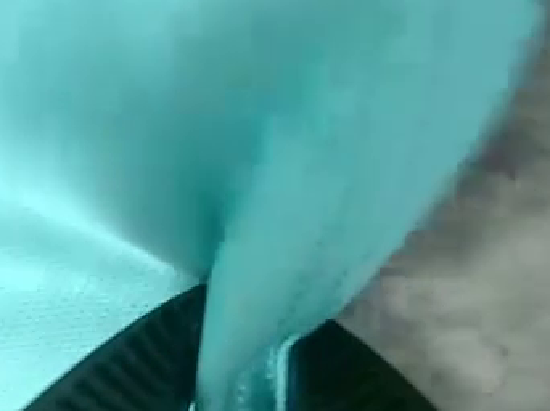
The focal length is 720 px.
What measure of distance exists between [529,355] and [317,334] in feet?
0.135

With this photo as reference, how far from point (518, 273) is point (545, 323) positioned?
0.014 metres

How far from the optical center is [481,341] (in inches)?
5.04

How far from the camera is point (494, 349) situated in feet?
0.425

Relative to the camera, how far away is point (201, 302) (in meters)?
0.123

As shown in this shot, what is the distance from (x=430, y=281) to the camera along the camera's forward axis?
4.72 inches

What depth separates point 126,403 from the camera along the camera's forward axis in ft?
0.330

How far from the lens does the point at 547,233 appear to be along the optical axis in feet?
0.370

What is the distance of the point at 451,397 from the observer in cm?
13.9

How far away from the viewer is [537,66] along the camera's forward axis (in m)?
0.095

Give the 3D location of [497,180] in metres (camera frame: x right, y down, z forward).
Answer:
(0.033, -0.004, 0.107)

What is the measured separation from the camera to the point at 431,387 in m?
0.137

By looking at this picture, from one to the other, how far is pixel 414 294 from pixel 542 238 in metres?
0.023

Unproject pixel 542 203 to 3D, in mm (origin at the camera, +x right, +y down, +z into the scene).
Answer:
(41, 0, 109)

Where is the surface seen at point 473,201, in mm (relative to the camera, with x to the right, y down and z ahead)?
(30, -1, 109)
